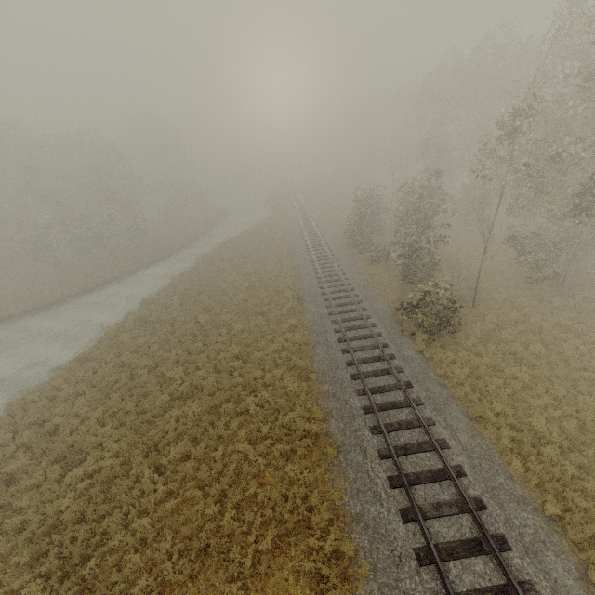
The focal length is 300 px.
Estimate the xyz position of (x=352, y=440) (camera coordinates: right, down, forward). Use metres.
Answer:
(2.12, 5.46, 11.38)

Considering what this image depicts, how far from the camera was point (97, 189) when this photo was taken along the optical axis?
113ft

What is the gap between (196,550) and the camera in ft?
29.8

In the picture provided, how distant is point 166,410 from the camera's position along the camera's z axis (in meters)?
14.5

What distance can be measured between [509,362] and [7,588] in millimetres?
20020

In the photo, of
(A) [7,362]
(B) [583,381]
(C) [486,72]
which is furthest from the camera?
(C) [486,72]

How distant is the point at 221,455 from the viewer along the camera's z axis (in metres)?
12.0

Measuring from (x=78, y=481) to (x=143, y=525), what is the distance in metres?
3.89

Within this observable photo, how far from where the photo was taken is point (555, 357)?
1445cm

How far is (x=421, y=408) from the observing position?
39.7ft

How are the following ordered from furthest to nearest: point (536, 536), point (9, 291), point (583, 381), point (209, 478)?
point (9, 291)
point (583, 381)
point (209, 478)
point (536, 536)

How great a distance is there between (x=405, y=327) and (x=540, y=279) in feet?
37.1

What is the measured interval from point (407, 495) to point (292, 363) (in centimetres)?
826

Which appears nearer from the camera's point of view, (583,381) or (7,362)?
(583,381)

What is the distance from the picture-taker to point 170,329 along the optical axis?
2066 cm

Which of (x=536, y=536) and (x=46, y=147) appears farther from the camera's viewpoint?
(x=46, y=147)

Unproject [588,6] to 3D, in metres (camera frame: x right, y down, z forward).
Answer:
(13.32, -13.36, 13.64)

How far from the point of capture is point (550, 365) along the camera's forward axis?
14.2m

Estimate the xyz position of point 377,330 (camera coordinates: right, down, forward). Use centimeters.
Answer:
(464, 191, 1717)

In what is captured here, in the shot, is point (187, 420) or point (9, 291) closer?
point (187, 420)

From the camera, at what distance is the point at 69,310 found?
2680 cm
